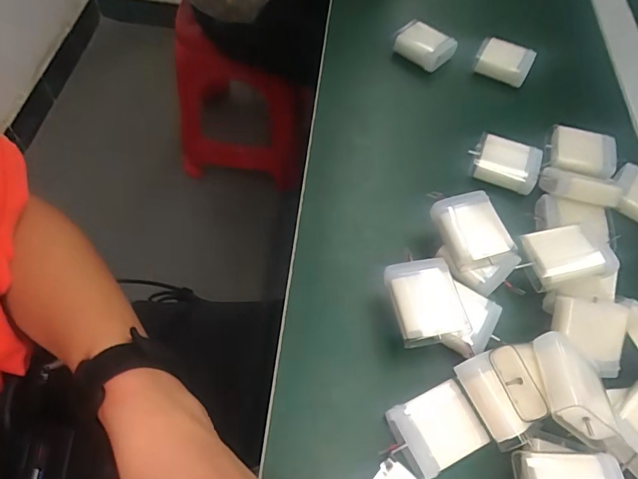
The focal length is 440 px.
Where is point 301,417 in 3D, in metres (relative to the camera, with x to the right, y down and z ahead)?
(-0.011, 0.114, 0.281)

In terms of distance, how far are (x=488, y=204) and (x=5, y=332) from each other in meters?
0.360

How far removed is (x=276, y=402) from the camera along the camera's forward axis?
0.281 m

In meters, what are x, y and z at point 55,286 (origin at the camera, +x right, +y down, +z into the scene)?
(-0.199, 0.036, 0.329)

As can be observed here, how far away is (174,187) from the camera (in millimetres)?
1621

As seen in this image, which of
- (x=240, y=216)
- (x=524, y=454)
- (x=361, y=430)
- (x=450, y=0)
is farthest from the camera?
(x=240, y=216)

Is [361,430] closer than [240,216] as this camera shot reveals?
Yes

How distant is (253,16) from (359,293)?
0.640 metres

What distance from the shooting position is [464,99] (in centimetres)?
48.4

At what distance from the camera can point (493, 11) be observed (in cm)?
72.9

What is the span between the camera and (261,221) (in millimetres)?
1357

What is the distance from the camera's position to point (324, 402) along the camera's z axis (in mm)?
285

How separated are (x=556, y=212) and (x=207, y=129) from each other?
3.844 feet

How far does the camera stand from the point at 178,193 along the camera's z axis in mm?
1613

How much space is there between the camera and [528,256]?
1.010ft

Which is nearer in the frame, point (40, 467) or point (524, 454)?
point (524, 454)

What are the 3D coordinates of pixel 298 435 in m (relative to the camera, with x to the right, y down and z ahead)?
(-0.013, 0.124, 0.276)

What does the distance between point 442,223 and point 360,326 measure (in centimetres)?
9.3

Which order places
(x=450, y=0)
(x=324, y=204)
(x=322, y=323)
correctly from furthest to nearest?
(x=450, y=0) > (x=324, y=204) > (x=322, y=323)

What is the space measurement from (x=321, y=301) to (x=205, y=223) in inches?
49.84

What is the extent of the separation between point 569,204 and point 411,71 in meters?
0.209

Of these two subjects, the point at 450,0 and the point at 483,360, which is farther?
the point at 450,0

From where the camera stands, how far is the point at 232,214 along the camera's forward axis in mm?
1418
